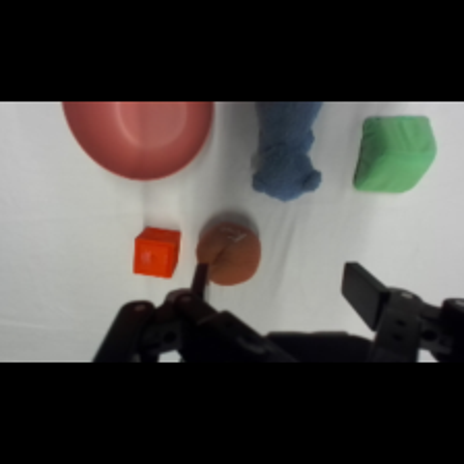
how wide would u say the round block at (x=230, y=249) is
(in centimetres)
8.6 centimetres
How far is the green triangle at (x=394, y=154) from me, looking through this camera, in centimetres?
30.2 centimetres
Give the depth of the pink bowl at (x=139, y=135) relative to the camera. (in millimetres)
347 millimetres
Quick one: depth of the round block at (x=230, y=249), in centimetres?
33.3 centimetres
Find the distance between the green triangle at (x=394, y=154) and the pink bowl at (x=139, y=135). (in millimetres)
329 millimetres
